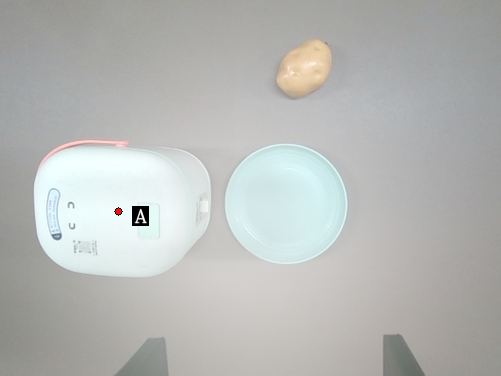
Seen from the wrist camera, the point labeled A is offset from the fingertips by 20.9 cm to the left.
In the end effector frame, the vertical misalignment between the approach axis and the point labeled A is 1.1 cm up.
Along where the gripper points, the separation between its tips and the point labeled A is 27.9 cm.
